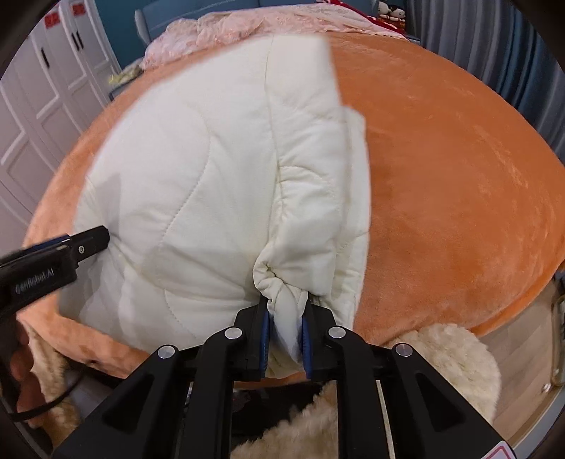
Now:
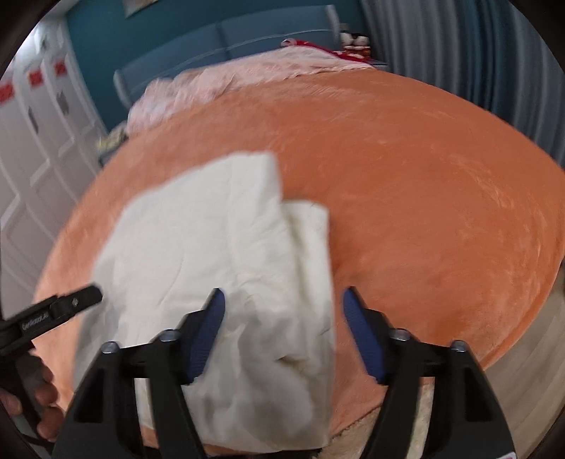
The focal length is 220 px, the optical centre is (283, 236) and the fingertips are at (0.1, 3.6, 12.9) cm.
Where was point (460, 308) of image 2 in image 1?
[477, 252]
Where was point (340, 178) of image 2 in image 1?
[369, 115]
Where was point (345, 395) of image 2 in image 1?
[367, 317]
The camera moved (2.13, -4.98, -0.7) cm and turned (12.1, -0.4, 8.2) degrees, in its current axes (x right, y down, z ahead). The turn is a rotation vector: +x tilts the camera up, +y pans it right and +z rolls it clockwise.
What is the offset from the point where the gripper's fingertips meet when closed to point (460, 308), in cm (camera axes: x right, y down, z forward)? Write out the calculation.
In image 1: (477, 252)
Lens distortion: too large to triangulate
Depth ≈ 14.9 cm
Right of the camera ≈ 16.7 cm
Down from the camera ≈ 6.8 cm
Offset = (right, down, depth) − fingertips = (16.7, 6.8, 14.9) − (0.1, 3.6, 12.9) = (16.6, 3.2, 2.0) cm
Would the fingertips close on that exact spot? no
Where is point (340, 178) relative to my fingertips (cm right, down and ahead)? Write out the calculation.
In image 1: (369, 115)
Lens distortion: too large to triangulate
Depth ≈ 30.8 cm
Right of the camera ≈ 8.4 cm
Down from the camera ≈ -8.6 cm
Offset = (right, down, depth) − fingertips = (8.4, -8.6, 30.8) − (0.1, 3.6, 12.9) = (8.3, -12.2, 17.9) cm
Would the fingertips close on that exact spot? no
